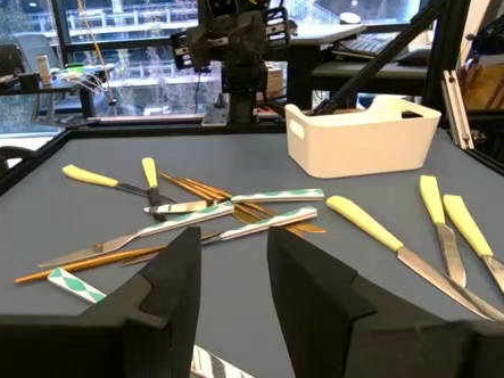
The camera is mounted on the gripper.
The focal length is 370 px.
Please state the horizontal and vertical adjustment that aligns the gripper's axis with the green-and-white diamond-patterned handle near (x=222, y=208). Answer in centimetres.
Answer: In the gripper's own frame, pointing the fingers straight at the green-and-white diamond-patterned handle near (x=222, y=208) calls for a shift of 1.7 cm to the right and 13.4 cm down.
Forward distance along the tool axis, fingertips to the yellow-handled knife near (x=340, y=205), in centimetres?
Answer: Approximately 29.9 cm.
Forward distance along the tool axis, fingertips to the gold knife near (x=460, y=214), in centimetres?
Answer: Approximately 26.6 cm.
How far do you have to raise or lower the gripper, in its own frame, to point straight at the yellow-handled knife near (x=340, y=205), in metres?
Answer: For the arm to point straight at the yellow-handled knife near (x=340, y=205), its up/down shift in gripper coordinates is 0.124 m down.
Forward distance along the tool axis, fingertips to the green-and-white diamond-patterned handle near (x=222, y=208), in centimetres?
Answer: Approximately 31.2 cm.
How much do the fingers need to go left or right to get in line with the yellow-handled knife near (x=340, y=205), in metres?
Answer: It comes to 0.155 m to the right.
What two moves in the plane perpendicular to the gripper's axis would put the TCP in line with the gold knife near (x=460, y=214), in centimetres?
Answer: The alignment correction needed for the gold knife near (x=460, y=214) in gripper coordinates is 27.5 cm to the right and 12.0 cm down.
